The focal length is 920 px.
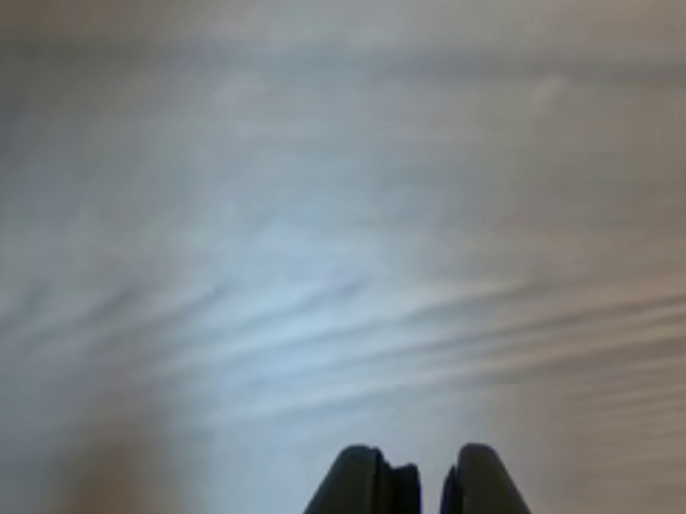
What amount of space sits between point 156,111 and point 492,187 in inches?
4.73

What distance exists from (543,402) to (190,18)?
0.707 feet

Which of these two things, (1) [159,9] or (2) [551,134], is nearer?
(1) [159,9]

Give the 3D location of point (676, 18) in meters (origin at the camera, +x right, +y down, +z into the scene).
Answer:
(0.115, -0.082, 0.303)

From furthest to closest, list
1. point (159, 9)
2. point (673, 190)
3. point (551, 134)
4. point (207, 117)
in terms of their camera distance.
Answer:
point (673, 190)
point (551, 134)
point (207, 117)
point (159, 9)

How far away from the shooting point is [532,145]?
1.051 ft

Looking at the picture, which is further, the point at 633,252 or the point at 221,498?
the point at 221,498

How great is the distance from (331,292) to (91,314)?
0.084m

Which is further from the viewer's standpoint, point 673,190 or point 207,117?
point 673,190

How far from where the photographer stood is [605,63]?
0.308m

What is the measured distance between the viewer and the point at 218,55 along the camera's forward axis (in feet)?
0.937

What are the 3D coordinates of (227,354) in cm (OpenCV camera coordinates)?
(-4.2, 3.5, 34.7)

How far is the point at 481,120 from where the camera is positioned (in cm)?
31.2

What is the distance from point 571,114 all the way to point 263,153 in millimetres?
108

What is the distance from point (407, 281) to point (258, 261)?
0.056m

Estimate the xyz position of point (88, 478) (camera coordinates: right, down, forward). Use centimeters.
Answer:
(-9.7, 8.4, 36.7)

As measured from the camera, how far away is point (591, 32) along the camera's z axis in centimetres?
30.0

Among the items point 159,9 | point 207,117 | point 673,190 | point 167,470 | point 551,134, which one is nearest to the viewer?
point 159,9

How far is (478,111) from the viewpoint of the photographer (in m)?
0.310

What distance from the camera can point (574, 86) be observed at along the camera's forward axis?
0.311 metres

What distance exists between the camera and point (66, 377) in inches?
13.43

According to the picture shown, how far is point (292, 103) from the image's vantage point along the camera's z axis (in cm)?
29.8

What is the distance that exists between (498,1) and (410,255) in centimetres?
9.8
